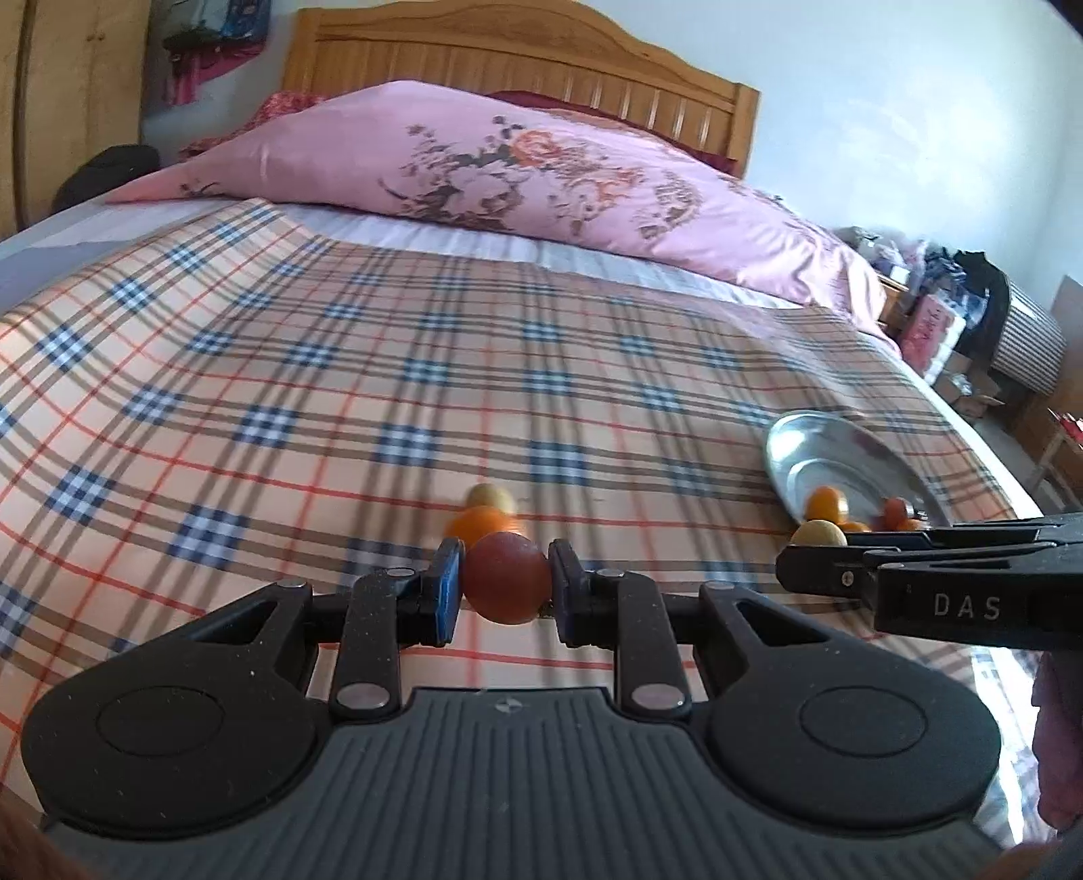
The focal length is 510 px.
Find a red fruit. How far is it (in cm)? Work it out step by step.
Location: (505, 569)
Opposite edges: (478, 612), (534, 545)
Apparent span = sqrt((534 - 478)^2 + (612 - 545)^2) = 87 px
Actual span: about 2.5 cm
Depth = focal length * actual span / apparent span = 510 * 2.5 / 87 = 14.7 cm
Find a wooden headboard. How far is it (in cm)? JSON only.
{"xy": [562, 50], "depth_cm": 156.0}
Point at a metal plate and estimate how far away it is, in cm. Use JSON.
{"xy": [810, 450], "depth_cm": 39.2}
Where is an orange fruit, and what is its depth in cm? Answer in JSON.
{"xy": [829, 506], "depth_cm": 30.9}
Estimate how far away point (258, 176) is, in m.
0.721
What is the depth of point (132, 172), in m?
1.255
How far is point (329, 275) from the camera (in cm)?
55.2
